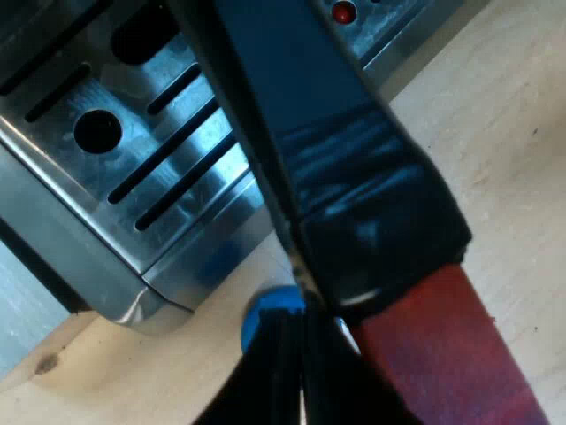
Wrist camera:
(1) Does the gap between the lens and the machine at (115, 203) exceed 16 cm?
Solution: Yes.
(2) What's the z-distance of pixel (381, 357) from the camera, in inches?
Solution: 3.5 in.
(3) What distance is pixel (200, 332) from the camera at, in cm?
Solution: 26.6 cm.
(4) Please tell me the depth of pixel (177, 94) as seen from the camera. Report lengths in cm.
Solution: 22.1 cm.
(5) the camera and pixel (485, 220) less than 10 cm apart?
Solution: No.
